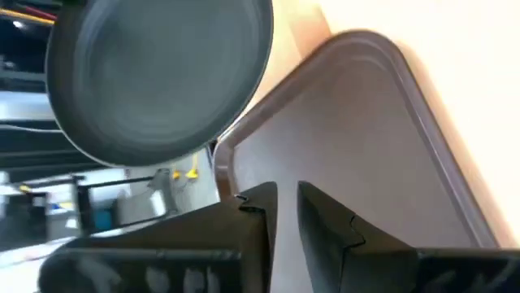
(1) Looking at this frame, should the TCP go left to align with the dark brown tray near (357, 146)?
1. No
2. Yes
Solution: 1
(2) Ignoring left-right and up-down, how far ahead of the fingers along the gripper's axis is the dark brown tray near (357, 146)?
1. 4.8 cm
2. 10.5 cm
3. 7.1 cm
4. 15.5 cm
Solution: 4
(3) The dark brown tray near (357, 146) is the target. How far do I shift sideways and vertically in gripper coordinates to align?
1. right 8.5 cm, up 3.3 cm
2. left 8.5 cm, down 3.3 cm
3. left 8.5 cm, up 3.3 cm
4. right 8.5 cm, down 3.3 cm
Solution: 4
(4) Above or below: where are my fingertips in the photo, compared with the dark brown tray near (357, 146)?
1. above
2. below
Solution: 2
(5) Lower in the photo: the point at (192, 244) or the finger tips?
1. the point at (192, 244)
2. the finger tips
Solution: 1
